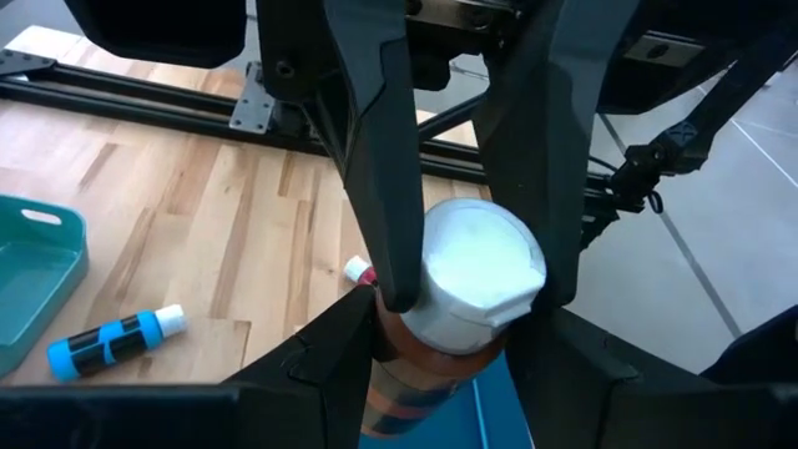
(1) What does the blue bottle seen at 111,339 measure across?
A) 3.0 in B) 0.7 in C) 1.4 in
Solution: C
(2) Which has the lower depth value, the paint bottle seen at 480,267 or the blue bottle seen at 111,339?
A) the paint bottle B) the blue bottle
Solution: A
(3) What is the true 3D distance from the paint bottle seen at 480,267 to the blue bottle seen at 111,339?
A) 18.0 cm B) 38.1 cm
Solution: B
